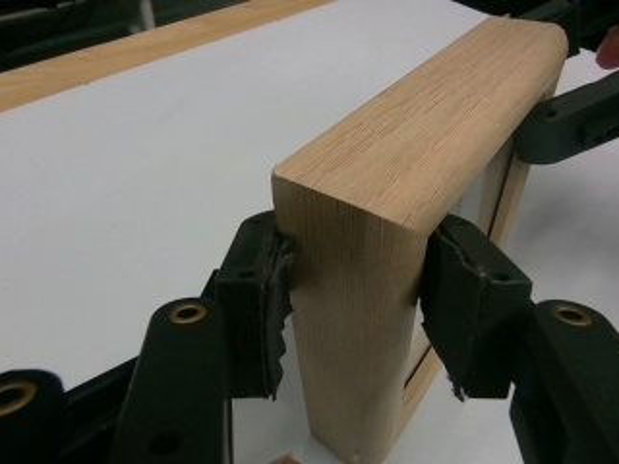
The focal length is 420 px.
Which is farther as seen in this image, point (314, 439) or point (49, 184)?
point (49, 184)

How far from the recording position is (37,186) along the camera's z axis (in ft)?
0.803

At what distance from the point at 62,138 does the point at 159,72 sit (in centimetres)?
10.3

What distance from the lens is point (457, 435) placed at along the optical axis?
0.543 feet

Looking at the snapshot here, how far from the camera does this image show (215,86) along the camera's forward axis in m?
0.333

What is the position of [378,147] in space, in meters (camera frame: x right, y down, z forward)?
(0.014, -0.018, 0.088)

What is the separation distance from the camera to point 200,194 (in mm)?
249

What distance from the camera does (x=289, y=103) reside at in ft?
1.058

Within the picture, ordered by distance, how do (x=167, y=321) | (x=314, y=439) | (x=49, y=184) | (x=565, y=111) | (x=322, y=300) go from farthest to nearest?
(x=49, y=184) → (x=314, y=439) → (x=565, y=111) → (x=322, y=300) → (x=167, y=321)

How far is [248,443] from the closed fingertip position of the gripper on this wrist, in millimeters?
93

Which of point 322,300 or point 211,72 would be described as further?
point 211,72

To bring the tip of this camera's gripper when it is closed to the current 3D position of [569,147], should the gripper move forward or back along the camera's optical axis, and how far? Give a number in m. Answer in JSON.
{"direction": "forward", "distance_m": 0.024}

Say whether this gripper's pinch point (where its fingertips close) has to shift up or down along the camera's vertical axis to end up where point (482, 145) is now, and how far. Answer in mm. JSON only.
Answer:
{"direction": "up", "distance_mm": 26}

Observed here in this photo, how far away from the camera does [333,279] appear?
8.7cm

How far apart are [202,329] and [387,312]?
1.52 inches

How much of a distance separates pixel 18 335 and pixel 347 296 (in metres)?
0.168

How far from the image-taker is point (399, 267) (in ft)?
0.256

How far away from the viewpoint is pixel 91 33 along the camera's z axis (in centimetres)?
171.8

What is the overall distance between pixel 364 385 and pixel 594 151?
0.985 feet

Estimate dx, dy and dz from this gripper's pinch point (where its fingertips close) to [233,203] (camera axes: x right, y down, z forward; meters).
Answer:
(-0.056, -0.024, 0.132)

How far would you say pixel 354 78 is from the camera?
14.07 inches

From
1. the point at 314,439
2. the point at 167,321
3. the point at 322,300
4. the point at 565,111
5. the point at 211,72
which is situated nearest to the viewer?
the point at 167,321

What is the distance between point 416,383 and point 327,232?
0.332 ft

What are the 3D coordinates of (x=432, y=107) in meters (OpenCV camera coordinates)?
(0.030, -0.030, 0.101)

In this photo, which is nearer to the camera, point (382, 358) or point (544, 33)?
point (382, 358)

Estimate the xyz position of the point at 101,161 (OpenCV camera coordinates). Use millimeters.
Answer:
(-130, -44, 263)

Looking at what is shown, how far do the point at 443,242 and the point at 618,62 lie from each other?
0.527ft
